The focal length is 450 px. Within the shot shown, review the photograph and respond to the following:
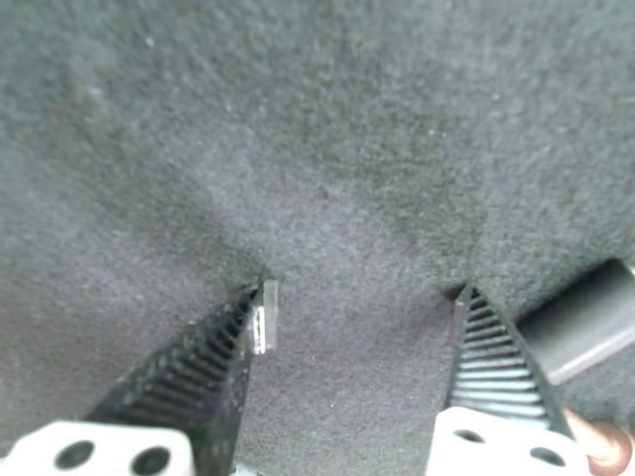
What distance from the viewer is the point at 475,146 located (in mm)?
99

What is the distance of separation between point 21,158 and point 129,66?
3.6 cm

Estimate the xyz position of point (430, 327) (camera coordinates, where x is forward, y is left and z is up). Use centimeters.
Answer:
(14.5, -3.9, -3.1)

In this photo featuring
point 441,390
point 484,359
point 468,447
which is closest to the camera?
point 468,447

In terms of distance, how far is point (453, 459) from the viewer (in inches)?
2.82

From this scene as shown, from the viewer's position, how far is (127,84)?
9.0 centimetres

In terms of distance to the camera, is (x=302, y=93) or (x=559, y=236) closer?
(x=302, y=93)

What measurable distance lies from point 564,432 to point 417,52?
0.073 metres

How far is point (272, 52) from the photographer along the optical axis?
0.280ft

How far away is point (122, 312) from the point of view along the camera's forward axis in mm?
136

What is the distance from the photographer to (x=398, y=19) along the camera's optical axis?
82 millimetres

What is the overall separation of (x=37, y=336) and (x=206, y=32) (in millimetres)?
113

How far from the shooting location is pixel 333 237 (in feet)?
0.386

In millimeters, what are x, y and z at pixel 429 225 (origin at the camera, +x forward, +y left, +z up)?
(114, -31, 1)

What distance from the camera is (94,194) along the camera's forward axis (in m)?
0.106

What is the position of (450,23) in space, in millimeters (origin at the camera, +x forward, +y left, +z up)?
(83, -26, 38)

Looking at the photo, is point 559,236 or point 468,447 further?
point 559,236

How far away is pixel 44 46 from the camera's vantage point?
0.085 meters

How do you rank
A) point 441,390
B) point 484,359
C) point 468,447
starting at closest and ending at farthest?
point 468,447 → point 484,359 → point 441,390

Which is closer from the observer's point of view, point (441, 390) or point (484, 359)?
point (484, 359)

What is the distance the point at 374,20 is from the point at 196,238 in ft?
0.217

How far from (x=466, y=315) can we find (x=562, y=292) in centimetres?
3.9
